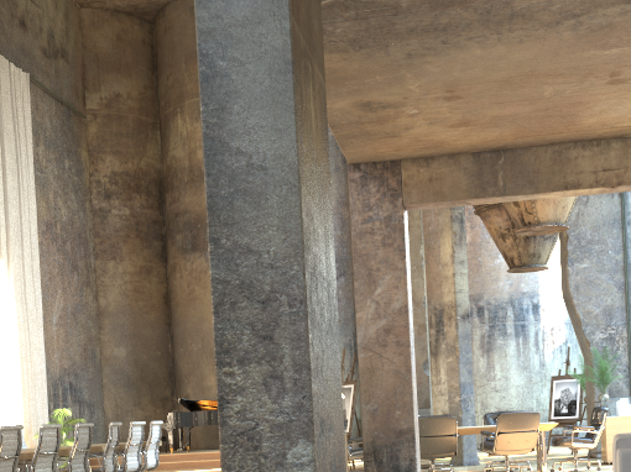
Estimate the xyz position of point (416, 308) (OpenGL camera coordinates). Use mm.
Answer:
(1797, -1286, -19548)

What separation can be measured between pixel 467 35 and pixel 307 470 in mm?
5003

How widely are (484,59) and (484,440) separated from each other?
7.83 metres

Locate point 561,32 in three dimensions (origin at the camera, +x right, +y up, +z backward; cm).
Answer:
(192, 155, -905)

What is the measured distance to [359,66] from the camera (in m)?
9.53

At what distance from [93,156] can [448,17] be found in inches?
811

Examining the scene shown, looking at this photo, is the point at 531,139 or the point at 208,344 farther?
the point at 208,344

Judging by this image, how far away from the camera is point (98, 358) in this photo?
27013 millimetres

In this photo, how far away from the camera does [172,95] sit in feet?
93.5

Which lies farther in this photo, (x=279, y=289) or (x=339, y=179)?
(x=339, y=179)

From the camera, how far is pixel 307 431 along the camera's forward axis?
16.0 feet

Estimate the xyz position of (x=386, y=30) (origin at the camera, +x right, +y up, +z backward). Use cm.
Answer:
(54, 153, -874)

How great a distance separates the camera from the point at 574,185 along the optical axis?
12.5 metres

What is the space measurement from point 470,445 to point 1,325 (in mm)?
9491

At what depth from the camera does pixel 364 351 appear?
12.6 meters

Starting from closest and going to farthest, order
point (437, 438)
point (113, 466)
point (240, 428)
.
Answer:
point (240, 428) < point (113, 466) < point (437, 438)

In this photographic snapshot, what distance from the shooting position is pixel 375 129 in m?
11.5

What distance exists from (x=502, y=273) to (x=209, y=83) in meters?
21.3

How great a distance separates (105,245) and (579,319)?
13.5 m

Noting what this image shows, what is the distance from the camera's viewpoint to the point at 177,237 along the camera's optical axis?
92.0 feet

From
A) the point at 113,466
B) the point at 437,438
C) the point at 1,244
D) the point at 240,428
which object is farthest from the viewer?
the point at 1,244

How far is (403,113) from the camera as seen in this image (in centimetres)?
1101

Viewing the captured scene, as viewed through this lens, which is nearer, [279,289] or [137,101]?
[279,289]
